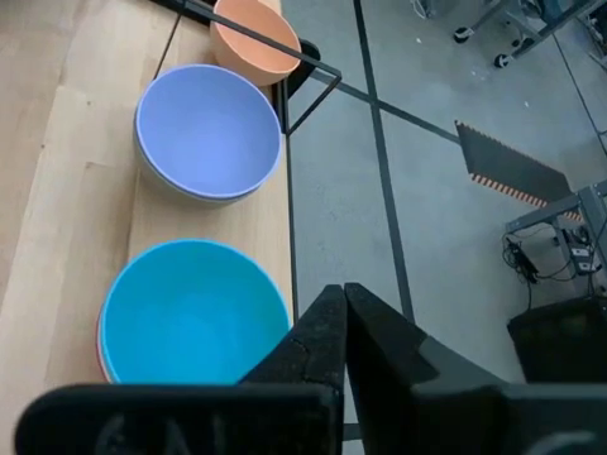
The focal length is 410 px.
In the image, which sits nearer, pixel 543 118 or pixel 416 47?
pixel 416 47

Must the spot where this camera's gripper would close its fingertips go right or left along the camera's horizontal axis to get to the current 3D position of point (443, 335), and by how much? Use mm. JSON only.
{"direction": "right", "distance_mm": 646}

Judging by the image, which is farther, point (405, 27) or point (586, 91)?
point (586, 91)

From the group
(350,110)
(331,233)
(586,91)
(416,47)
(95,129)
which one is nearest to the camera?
(95,129)

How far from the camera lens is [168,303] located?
0.39 metres

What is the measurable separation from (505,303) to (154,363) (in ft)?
7.59

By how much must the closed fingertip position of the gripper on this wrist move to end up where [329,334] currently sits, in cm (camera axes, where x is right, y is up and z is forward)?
(-0.5, 0.0, -3.4)

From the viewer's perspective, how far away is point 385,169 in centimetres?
218.8

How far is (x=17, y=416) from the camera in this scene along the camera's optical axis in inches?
13.98

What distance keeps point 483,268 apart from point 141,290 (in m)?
2.29

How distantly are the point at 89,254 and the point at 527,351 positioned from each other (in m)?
2.29

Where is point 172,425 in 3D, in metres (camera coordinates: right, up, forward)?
(-0.012, -0.017, 0.036)

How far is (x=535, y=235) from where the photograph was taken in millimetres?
2692

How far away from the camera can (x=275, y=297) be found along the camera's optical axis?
14.37 inches

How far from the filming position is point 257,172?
452 mm

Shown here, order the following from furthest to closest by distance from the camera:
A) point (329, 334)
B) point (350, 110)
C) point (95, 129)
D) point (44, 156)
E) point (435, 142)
point (435, 142) > point (350, 110) > point (95, 129) > point (44, 156) > point (329, 334)

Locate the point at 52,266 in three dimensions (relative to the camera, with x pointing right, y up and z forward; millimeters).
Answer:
(-259, -40, 418)

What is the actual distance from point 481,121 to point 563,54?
289.9 centimetres

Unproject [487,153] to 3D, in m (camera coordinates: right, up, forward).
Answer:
(1.291, 0.519, 2.885)

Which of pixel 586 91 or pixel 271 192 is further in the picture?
pixel 586 91

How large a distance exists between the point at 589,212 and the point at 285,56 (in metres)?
2.22

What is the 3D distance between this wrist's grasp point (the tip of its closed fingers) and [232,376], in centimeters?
30.6

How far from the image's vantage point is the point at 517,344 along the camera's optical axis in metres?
2.18

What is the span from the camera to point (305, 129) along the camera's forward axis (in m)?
1.99

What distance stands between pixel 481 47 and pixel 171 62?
373.0cm

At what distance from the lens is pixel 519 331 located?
2.18 m

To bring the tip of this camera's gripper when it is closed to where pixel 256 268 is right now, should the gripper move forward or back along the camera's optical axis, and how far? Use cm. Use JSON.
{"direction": "forward", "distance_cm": 25.8}
